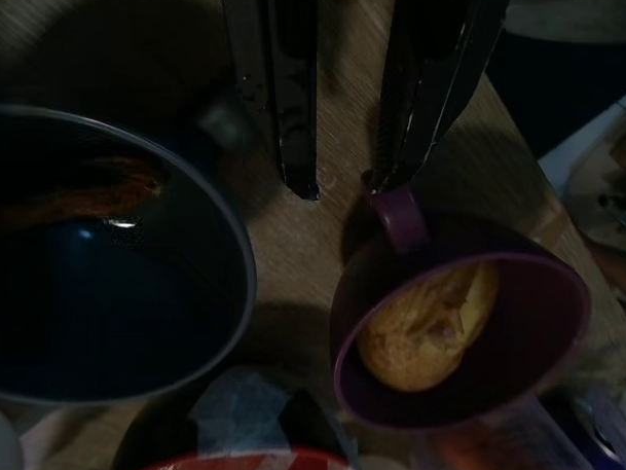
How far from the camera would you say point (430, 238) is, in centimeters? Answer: That's 14 centimeters.
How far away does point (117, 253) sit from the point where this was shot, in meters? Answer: Roughly 0.17 meters from the viewpoint.
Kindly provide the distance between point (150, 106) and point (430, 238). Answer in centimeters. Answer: Straight line: 11 centimeters.
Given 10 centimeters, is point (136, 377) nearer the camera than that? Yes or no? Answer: no
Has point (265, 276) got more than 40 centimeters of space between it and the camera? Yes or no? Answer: no
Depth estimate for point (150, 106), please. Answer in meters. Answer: Maybe 0.15 meters.
